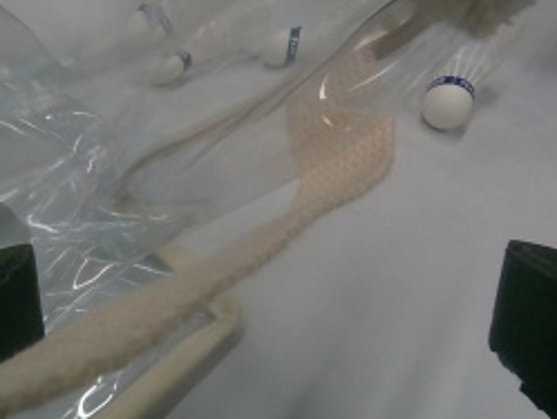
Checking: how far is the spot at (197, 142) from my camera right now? 24.9 centimetres.
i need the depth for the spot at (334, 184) 24.6 centimetres.
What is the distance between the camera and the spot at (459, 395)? 18.1 centimetres.
